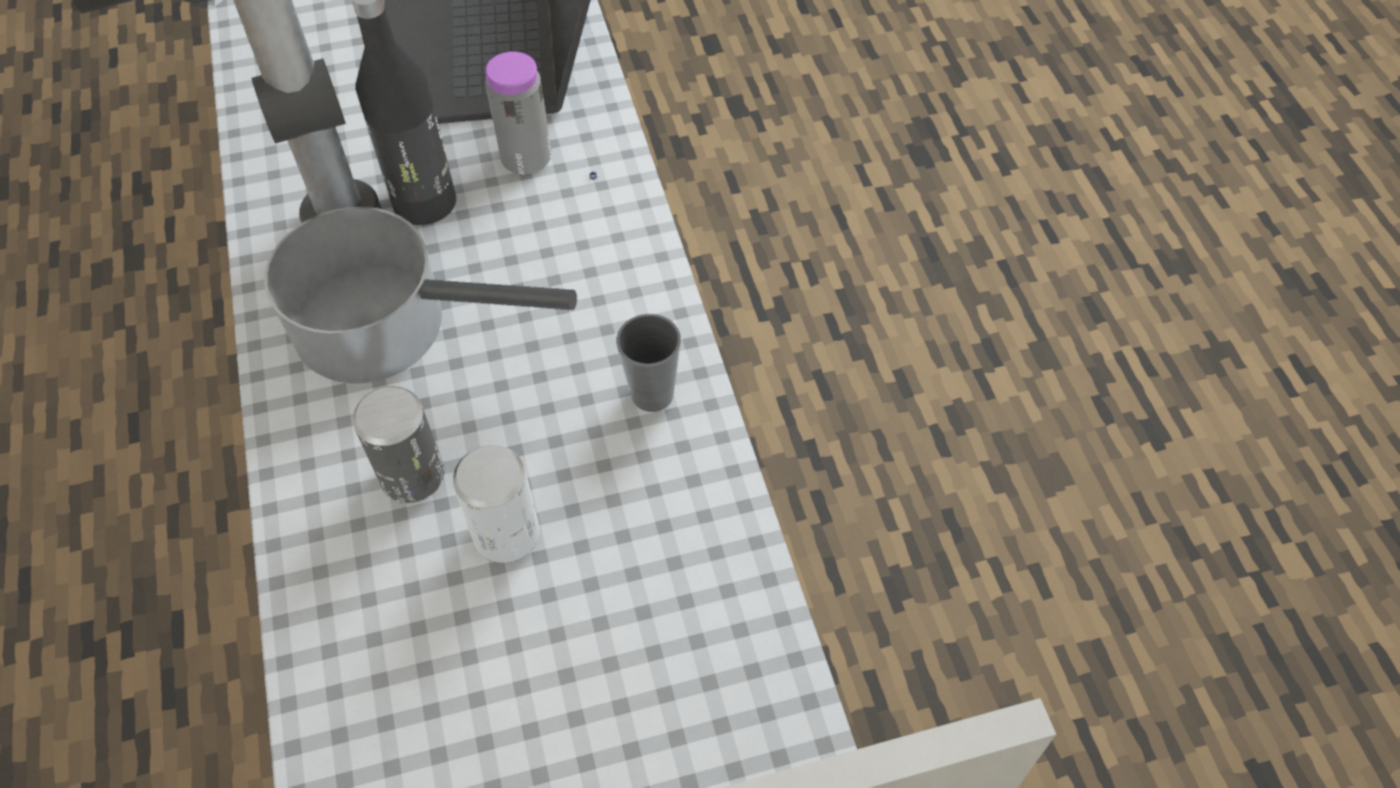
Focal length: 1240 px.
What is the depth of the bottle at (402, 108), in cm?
131.2
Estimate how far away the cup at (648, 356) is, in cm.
131.7
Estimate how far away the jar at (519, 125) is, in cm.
149.4
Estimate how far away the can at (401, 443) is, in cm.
115.0
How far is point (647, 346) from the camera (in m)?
1.297
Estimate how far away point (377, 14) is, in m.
1.236
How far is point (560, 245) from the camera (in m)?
1.441
